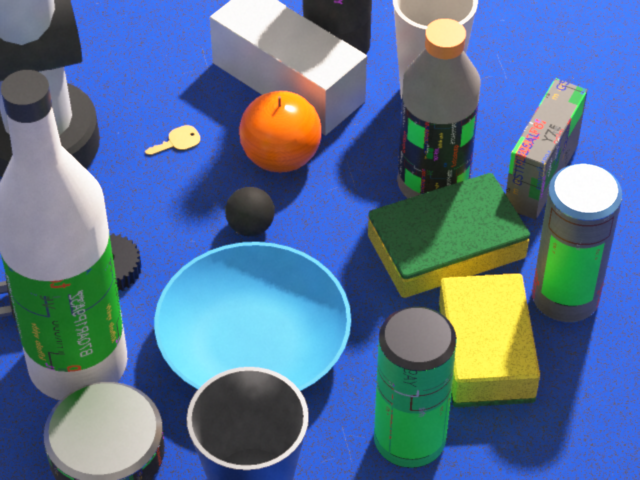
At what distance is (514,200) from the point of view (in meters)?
1.389

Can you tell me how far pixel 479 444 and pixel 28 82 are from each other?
1.420 feet

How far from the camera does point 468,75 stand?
1.309 m

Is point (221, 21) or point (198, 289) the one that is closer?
point (198, 289)

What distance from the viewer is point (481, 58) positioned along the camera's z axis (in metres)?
1.509

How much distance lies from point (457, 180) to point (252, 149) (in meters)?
0.168

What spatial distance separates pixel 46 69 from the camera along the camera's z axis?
1337 millimetres

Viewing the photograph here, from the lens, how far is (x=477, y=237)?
52.94 inches

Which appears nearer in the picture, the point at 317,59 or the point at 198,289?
the point at 198,289

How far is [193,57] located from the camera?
1509 millimetres

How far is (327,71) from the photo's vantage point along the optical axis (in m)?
1.420

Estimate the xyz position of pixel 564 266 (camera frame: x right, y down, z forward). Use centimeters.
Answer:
(18.2, 2.0, 127.4)

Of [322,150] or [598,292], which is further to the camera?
[322,150]

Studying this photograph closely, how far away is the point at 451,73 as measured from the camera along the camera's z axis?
4.261 ft

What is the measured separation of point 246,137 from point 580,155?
0.926 ft

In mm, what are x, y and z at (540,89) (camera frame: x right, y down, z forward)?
(191, -130, 1486)

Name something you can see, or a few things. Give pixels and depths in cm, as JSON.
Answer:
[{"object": "cup", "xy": [248, 425], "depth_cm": 123.7}]

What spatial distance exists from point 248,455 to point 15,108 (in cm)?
33.2
